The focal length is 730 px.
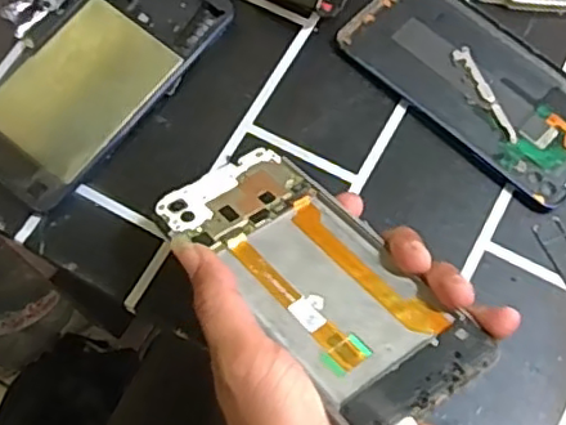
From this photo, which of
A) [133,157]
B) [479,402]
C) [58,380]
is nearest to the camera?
[479,402]

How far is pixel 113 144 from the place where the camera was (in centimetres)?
39.7

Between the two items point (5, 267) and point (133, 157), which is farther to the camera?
point (5, 267)

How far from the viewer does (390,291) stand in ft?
0.996

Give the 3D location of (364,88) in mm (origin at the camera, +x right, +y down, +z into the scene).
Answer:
(46, -70, 413)

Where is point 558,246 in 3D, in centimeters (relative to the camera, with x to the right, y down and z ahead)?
(14.1, 1.7, 37.7)

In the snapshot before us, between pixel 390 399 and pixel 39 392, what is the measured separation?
739mm

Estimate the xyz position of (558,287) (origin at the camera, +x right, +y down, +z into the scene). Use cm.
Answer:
(13.8, 3.8, 37.0)

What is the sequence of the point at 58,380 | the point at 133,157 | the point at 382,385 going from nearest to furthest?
the point at 382,385, the point at 133,157, the point at 58,380

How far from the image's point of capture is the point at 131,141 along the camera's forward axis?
40.3 centimetres

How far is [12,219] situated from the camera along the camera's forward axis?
0.383 meters

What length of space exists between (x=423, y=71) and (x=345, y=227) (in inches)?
5.13

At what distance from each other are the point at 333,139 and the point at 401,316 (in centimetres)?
13.5

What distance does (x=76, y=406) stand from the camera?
901 millimetres

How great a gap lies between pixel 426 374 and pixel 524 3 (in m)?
0.252

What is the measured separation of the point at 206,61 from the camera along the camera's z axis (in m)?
0.419

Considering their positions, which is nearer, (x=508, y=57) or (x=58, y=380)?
(x=508, y=57)

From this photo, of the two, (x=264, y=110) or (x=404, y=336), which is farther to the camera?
(x=264, y=110)

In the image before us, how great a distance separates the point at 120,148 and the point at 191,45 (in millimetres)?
70

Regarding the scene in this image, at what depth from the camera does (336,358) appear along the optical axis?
28.2 cm

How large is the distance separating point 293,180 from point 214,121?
3.19 inches

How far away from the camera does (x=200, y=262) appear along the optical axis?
29.8 centimetres

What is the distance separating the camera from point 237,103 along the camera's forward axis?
0.408 metres
